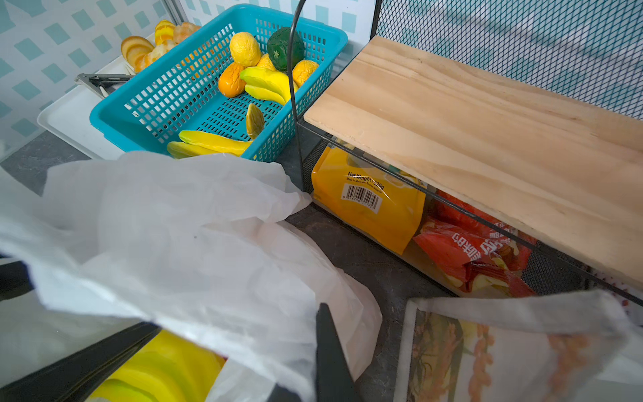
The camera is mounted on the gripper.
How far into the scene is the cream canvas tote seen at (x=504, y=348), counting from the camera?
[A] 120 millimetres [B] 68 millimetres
A
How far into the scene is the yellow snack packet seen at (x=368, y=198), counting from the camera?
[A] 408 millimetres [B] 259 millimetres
B
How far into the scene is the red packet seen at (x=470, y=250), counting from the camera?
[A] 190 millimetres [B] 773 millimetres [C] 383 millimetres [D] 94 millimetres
A
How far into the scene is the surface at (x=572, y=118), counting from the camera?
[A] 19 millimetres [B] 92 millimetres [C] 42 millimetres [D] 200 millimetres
D
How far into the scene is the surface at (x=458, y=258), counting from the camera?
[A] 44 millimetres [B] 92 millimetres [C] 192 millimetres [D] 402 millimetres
C
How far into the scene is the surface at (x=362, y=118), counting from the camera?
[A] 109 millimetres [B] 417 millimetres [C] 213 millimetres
C
